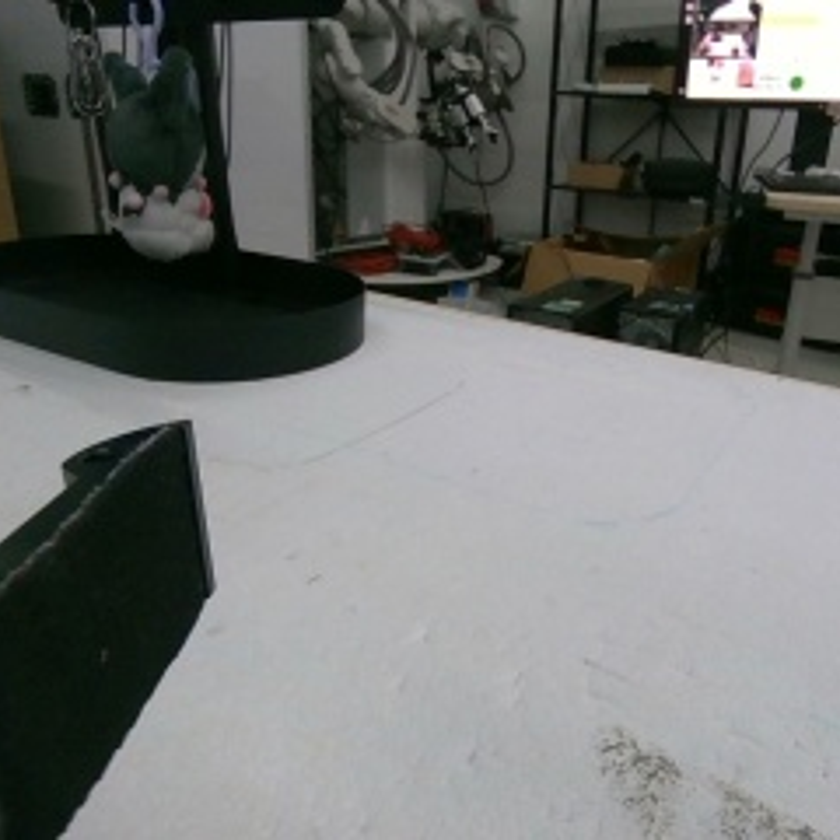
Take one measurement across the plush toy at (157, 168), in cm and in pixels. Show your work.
Real size ≈ 10.7 cm
Edges: (150, 82), (166, 259)
Apparent size = sqrt((166 - 150)^2 + (259 - 82)^2) = 178 px
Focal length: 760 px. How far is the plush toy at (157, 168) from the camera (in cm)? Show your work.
Depth = focal length * real size / apparent size = 760 * 10.7 / 178 = 45.7 cm
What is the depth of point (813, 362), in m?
2.502
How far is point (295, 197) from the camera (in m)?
2.627
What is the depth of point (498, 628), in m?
0.208
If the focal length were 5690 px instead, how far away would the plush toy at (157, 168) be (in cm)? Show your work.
Depth = focal length * real size / apparent size = 5690 * 10.7 / 178 = 342.0 cm
